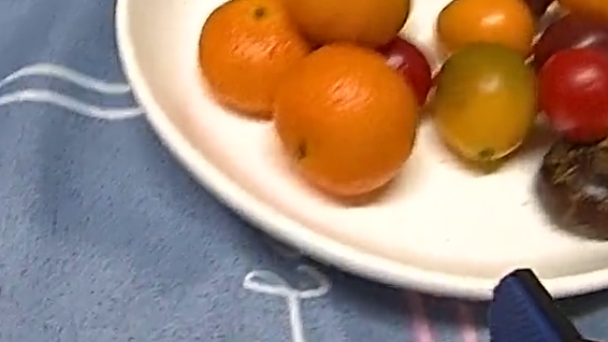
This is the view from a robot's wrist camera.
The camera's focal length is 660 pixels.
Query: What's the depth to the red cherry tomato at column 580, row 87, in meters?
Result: Depth: 0.186 meters.
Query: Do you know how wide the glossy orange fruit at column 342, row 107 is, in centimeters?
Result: I'd say 4.4 centimeters.
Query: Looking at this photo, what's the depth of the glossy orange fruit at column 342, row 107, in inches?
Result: I'd say 7.4 inches.
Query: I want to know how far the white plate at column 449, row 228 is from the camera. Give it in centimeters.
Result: 20.1 centimeters or so.
